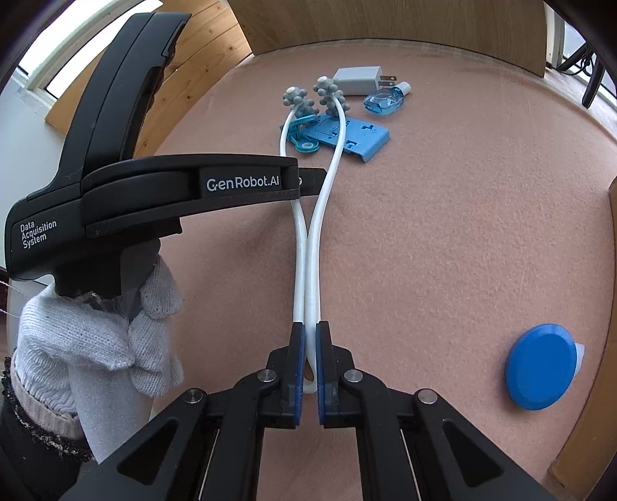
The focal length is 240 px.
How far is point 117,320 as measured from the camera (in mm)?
77

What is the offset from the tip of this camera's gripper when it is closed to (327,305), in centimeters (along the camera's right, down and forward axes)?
(1.0, -1.3, 1.8)

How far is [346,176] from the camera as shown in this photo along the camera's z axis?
0.17m

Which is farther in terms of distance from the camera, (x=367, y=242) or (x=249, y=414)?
(x=367, y=242)

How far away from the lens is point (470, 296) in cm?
11.6

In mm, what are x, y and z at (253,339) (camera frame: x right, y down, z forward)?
(-39, 51, 159)

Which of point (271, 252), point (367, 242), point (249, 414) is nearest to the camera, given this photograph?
point (249, 414)

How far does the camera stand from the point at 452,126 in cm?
15.0

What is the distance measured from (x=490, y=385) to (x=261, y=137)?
0.959ft

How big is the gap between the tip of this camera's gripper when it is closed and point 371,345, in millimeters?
36

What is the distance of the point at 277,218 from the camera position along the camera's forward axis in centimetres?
18.2

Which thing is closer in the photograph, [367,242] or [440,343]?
[440,343]

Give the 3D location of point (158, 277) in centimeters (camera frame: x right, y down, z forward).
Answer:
(-6.8, 0.4, 9.2)

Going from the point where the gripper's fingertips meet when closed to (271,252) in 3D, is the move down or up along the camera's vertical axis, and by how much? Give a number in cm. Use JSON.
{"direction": "up", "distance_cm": 4.7}

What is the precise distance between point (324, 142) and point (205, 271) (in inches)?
5.97

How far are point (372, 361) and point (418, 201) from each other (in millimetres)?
108

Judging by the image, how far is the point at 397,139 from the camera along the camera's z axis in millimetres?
165

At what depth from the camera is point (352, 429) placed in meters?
0.12

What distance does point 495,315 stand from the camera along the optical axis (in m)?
0.11

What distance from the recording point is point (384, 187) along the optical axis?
0.16 m

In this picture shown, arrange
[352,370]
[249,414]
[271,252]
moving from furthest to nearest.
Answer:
1. [271,252]
2. [352,370]
3. [249,414]

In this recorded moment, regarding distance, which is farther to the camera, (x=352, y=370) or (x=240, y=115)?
(x=240, y=115)

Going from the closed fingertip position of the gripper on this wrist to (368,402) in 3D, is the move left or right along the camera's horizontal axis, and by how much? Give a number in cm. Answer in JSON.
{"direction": "right", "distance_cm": 1.7}

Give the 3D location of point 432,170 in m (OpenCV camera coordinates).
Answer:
(0.090, -0.071, 0.147)

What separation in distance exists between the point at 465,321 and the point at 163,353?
16.0cm

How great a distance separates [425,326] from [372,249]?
0.192 ft

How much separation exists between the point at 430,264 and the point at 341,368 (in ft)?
0.28
